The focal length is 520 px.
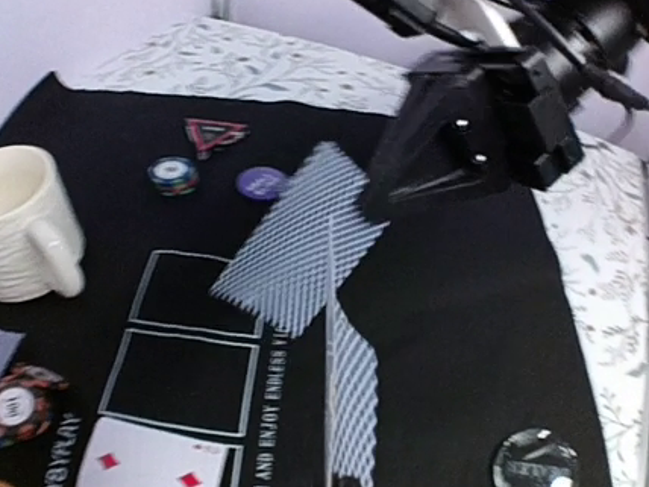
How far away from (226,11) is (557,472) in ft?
2.646

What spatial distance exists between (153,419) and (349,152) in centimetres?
33.0

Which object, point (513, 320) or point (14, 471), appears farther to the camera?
point (513, 320)

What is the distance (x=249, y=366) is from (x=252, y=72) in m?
0.424

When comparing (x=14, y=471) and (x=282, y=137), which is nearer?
(x=14, y=471)

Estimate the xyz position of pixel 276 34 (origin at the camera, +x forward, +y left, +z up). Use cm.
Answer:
(72.9, 7.1, 31.3)

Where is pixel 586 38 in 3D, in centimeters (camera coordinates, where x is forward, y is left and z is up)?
(23.8, -14.0, 10.9)

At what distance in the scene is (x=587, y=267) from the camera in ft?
1.453

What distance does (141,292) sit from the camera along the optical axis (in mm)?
377

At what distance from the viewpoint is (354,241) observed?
0.840 feet

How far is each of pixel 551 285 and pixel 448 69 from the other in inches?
10.33

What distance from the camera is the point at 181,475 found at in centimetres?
28.0

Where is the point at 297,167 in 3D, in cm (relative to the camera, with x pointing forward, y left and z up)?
(50.0, 2.6, 7.4)

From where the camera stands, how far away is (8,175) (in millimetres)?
356

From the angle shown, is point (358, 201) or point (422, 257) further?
point (422, 257)

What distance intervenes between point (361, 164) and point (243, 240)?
15.7cm

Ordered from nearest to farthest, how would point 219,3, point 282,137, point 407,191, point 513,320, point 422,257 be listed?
point 407,191, point 513,320, point 422,257, point 282,137, point 219,3

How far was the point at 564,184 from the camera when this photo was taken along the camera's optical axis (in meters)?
0.531

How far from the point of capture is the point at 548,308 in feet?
1.324

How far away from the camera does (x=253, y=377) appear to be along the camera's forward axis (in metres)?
0.338

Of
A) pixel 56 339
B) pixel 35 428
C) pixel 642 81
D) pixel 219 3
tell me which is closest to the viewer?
pixel 35 428

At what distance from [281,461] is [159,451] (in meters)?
0.075

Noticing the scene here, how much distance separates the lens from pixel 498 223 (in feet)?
1.547
